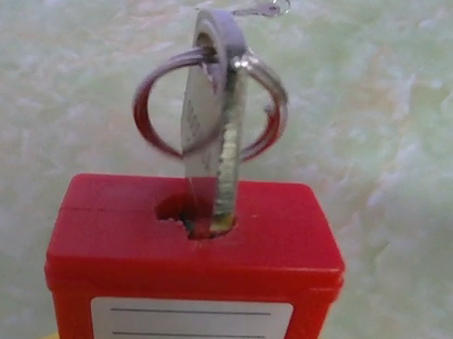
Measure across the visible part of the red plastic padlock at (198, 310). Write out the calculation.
True size ≈ 3.7 cm
Opposite edges: (55, 304), (325, 316)
Size in the image = √((325 − 55)² + (316 − 304)²) = 270 px
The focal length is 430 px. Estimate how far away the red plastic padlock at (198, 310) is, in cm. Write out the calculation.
Depth = focal length × true size ÷ size in the image = 430 × 3.7 ÷ 270 = 5.9 cm
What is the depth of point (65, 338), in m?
0.063
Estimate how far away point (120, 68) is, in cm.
37.0
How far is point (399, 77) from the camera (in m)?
0.357
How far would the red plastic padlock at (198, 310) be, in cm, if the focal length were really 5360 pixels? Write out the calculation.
Depth = focal length × true size ÷ size in the image = 5360 × 3.7 ÷ 270 = 73.5 cm
